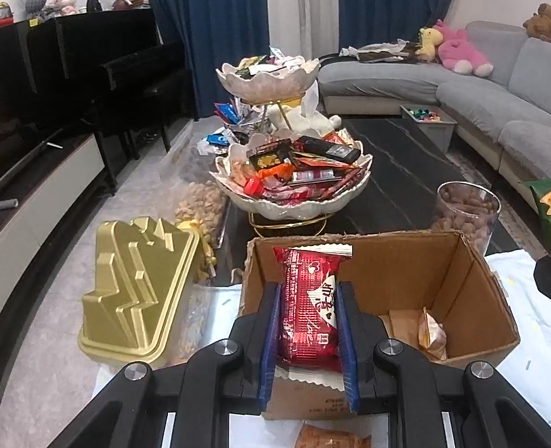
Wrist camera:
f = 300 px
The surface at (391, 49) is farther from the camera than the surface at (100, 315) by 155 cm.
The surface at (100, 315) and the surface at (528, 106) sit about 195 cm from each other.
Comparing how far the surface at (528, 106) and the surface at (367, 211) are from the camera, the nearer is the surface at (367, 211).
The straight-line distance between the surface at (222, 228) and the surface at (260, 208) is 16 cm.
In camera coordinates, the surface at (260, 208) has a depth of 46 cm.
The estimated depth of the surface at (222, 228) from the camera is 59 cm.
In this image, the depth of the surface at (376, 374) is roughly 7 cm.
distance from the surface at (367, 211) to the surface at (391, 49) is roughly 187 cm
